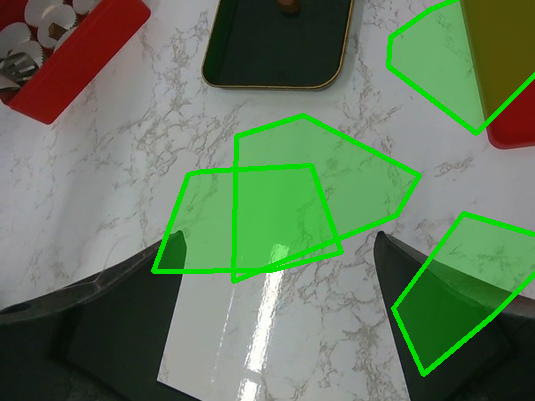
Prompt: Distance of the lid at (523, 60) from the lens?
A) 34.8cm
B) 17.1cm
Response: A

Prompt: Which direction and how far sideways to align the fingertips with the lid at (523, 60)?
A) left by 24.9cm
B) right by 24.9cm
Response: B

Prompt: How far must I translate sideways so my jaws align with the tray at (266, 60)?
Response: Left by 1.6cm

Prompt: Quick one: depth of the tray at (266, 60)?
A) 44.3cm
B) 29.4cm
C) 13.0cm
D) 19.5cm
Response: A

